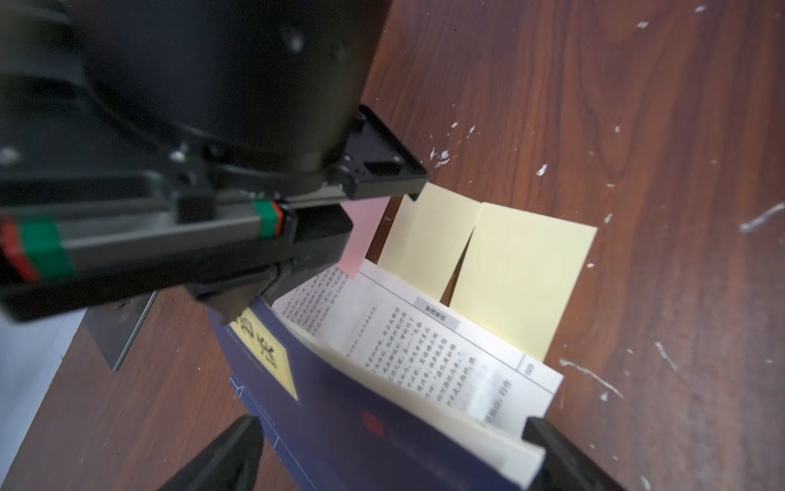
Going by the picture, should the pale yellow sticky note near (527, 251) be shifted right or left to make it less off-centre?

Left.

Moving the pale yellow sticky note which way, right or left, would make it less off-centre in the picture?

Left.

